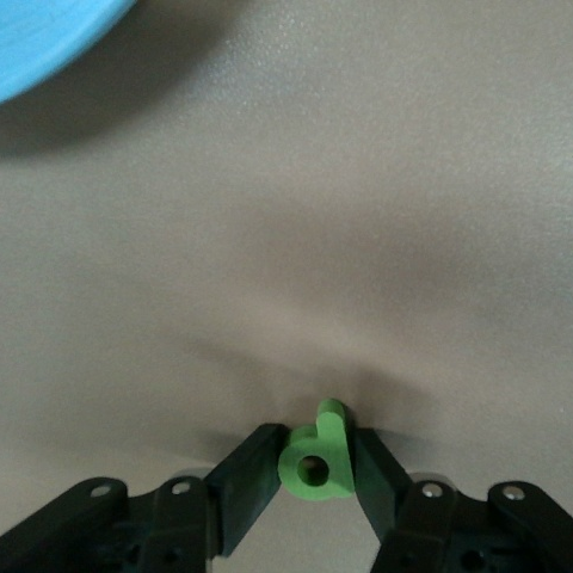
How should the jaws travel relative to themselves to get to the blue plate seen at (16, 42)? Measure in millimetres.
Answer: left 66 millimeters / up 124 millimeters / back 48 millimeters
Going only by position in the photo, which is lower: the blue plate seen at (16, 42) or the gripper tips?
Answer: the gripper tips
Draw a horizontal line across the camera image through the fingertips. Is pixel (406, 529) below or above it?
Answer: below
